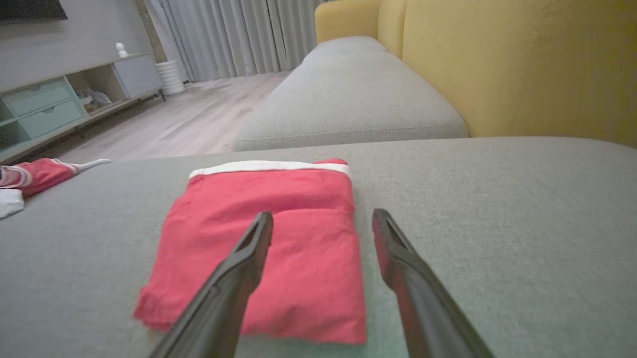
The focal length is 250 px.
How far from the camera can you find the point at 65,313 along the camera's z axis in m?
0.189

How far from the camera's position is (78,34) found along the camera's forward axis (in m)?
2.101

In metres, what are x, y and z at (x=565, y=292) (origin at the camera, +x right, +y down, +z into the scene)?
(0.163, 0.062, 0.155)

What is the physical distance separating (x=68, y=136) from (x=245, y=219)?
9.558 ft

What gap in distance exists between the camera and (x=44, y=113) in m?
1.605

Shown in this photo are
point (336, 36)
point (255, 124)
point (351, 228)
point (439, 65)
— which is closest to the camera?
point (351, 228)

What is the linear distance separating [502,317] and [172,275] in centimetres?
22.0

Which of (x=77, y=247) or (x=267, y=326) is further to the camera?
(x=77, y=247)

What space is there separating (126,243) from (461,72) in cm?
74.9

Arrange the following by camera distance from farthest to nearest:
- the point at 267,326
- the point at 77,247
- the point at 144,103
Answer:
the point at 144,103 > the point at 77,247 > the point at 267,326

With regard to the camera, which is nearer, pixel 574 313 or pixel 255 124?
pixel 574 313

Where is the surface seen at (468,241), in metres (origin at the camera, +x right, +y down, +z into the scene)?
(0.121, 0.034, 0.196)

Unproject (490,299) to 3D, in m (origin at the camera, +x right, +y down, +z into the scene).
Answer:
(0.112, 0.066, 0.158)

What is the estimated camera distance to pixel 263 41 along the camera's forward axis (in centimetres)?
326.9

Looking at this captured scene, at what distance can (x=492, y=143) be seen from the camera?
1.137 ft

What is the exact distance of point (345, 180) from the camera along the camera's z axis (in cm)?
22.0

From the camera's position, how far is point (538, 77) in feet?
1.310

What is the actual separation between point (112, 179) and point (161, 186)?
0.427 ft

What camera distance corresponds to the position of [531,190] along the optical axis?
239mm

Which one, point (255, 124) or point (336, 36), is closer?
point (255, 124)

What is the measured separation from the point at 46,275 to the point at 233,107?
2.194m

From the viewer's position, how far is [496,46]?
1.487 feet

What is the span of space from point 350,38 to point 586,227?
8.406 ft
